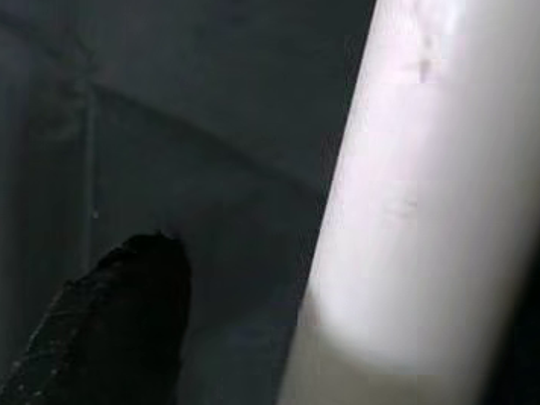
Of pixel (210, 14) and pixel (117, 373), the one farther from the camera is pixel (210, 14).
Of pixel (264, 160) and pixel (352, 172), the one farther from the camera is pixel (264, 160).
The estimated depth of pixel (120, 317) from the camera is 7.9 centimeters.
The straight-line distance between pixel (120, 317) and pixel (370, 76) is 4.7 centimeters.
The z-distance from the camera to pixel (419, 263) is 8.2 centimeters.
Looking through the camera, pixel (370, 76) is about 8.8 centimeters away.
